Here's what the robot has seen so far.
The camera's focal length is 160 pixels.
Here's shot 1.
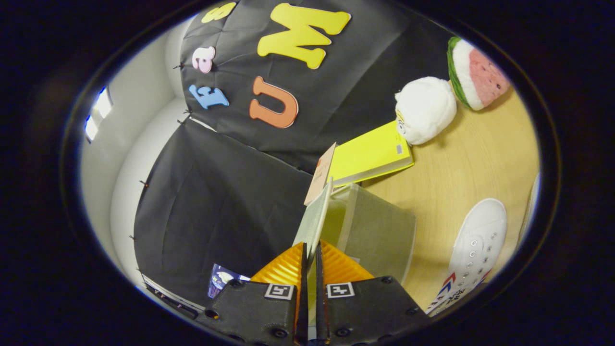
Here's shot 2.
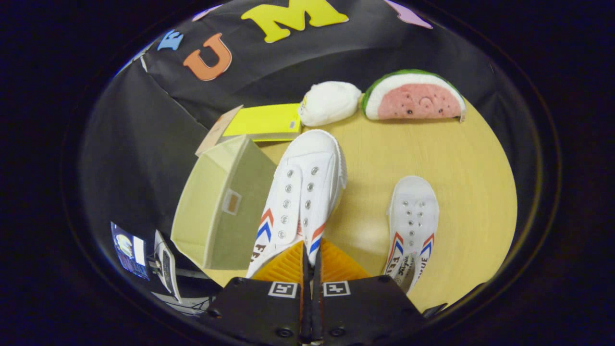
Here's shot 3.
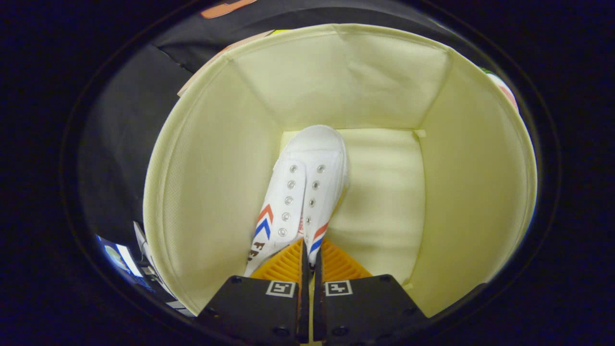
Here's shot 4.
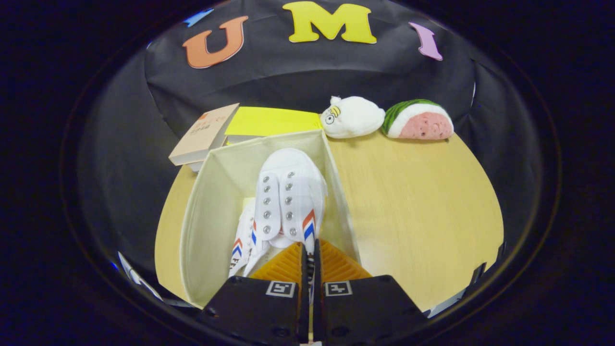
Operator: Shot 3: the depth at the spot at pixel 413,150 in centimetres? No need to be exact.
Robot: Approx. 18 centimeters.
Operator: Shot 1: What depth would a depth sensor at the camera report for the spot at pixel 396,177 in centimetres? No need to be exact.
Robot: Approx. 35 centimeters.
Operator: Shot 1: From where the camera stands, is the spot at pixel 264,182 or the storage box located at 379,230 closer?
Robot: The storage box located at 379,230.
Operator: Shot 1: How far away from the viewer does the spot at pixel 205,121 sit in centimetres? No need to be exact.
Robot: Approx. 95 centimeters.
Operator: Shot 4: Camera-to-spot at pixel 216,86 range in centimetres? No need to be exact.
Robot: Approx. 44 centimeters.
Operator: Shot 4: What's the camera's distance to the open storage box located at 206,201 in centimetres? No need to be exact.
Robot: Approx. 18 centimeters.
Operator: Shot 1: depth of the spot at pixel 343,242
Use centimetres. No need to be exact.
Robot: Approx. 16 centimeters.
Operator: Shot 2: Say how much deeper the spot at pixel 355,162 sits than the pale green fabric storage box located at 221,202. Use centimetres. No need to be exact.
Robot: Approx. 15 centimeters.
